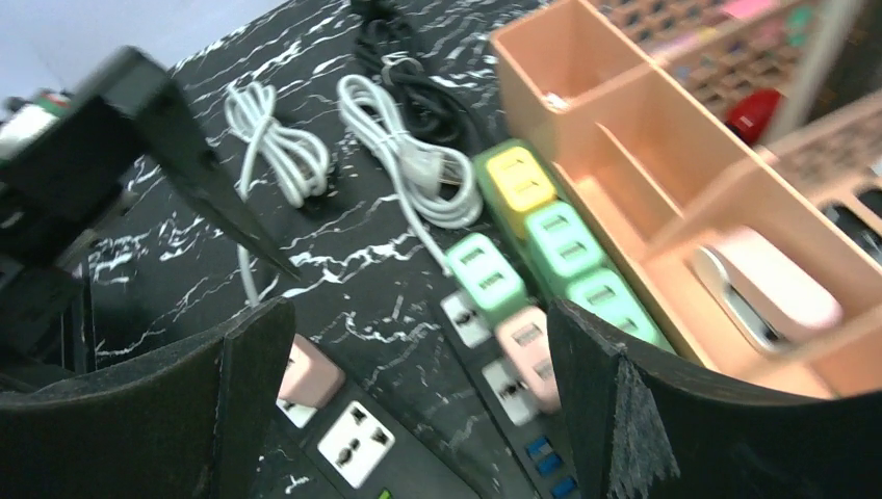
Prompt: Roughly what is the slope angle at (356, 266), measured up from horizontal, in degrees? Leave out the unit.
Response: 0

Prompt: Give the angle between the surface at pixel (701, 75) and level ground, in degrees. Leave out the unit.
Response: 89

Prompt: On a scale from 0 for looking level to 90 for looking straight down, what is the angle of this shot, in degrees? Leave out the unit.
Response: 59

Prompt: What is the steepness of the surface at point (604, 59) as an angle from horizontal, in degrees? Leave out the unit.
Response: 88

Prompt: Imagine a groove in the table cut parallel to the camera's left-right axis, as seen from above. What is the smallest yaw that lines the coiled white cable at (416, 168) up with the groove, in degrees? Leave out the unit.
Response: 60

